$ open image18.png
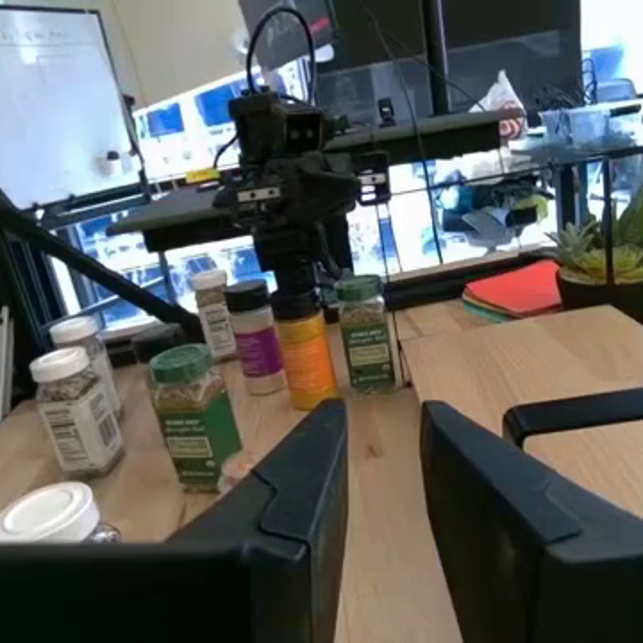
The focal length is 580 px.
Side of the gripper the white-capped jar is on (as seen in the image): left
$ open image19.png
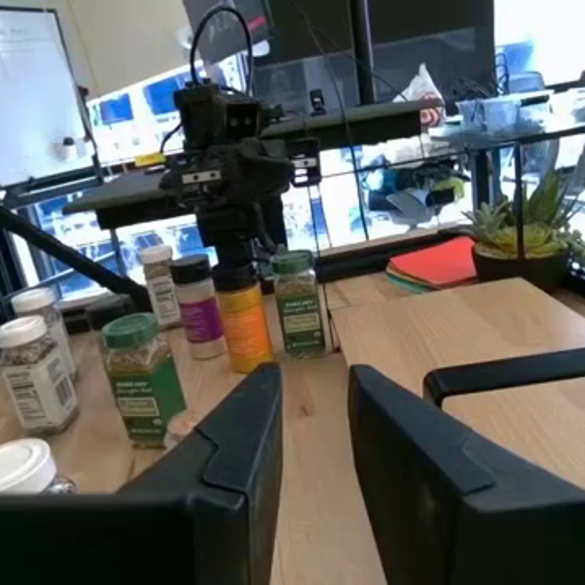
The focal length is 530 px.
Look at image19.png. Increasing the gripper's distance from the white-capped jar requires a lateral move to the right.
